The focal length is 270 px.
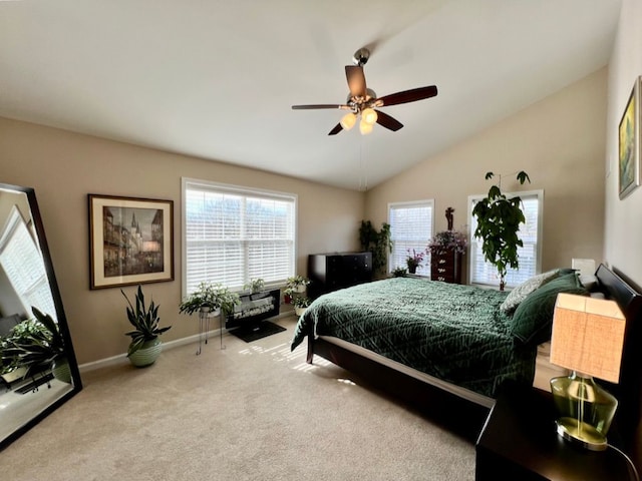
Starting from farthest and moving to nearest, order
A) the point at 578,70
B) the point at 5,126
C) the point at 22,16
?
the point at 578,70, the point at 5,126, the point at 22,16

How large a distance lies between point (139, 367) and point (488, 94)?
496 cm

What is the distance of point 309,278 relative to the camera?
15.4 feet

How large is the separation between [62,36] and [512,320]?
3.55m

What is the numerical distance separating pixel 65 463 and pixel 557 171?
5521 millimetres

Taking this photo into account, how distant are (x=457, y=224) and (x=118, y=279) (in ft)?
15.4

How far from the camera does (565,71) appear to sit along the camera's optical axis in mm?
3107

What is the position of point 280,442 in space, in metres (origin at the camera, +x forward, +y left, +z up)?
(1.77, 0.27, -1.34)

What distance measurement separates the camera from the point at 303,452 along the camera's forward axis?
169 cm

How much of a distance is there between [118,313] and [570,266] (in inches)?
216

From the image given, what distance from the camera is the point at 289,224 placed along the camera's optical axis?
14.7 feet

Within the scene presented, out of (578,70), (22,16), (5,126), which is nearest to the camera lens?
(22,16)

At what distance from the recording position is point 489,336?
1.70m

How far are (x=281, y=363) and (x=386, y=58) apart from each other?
3139mm

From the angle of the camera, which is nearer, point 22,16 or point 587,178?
point 22,16

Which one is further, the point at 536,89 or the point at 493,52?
the point at 536,89

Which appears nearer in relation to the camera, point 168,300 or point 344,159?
point 168,300

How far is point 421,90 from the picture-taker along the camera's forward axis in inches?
76.9

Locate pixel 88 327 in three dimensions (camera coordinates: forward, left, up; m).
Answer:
(2.65, 2.32, -0.87)

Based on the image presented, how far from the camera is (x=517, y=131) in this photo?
3789 mm

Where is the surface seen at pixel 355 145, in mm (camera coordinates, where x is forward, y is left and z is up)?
(3867, -503, 1378)

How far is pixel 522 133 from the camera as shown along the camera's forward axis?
3746 mm

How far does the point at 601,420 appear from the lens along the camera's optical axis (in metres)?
1.05
